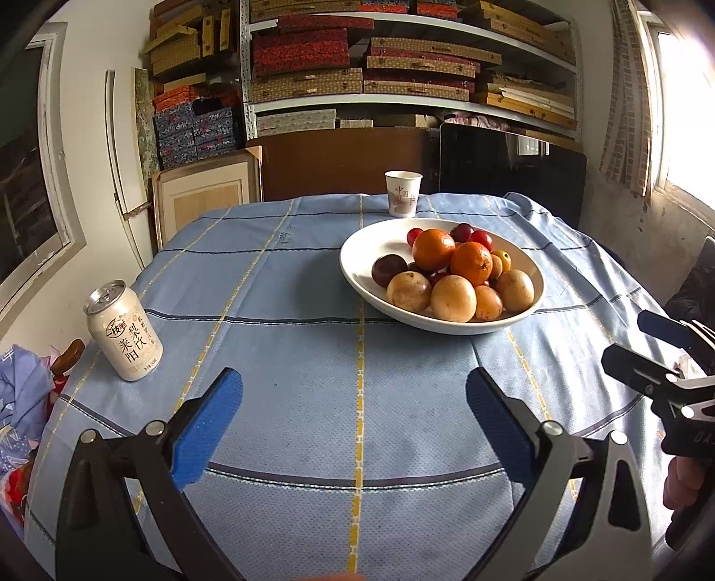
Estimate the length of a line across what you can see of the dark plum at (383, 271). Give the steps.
True size ≈ 4.0 cm
Edges: (374, 280), (401, 257)
Size in the image = sqrt((401 - 374)^2 + (280 - 257)^2) = 35 px
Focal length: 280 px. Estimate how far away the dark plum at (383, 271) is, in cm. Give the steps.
Depth = focal length * true size / size in the image = 280 * 4.0 / 35 = 32.0 cm
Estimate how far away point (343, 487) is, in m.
0.149
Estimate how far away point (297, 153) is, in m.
1.194
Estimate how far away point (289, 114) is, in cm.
112.5
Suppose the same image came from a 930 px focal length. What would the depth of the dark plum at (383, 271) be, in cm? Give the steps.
Depth = focal length * true size / size in the image = 930 * 4.0 / 35 = 106.3 cm
